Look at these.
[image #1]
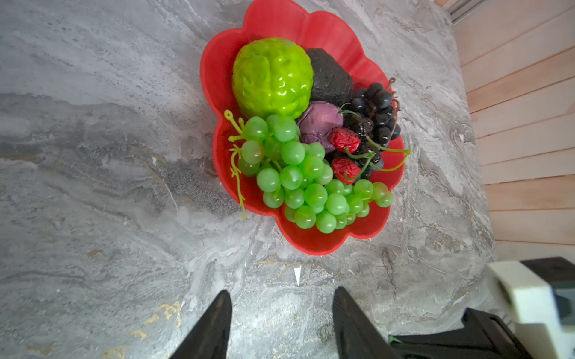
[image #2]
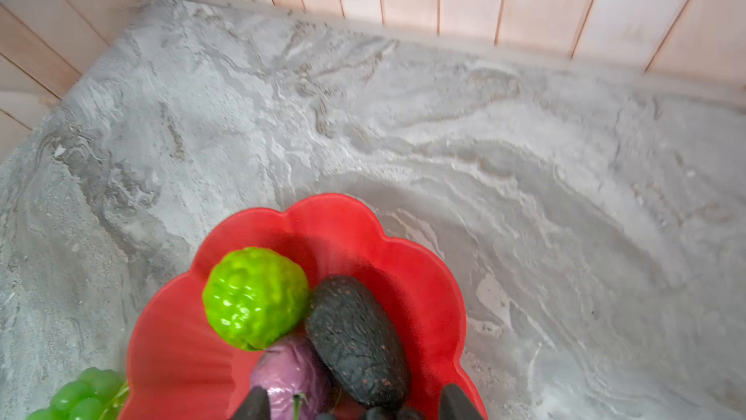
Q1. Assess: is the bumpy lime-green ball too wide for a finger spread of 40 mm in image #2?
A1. Yes

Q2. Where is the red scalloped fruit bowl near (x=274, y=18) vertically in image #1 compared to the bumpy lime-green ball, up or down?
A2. Up

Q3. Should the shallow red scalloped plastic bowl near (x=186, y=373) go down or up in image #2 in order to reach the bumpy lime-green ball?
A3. Up

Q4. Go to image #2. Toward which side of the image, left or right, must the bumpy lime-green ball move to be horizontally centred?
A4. Right

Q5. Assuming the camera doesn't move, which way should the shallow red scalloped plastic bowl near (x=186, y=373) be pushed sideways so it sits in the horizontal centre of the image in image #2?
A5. Right

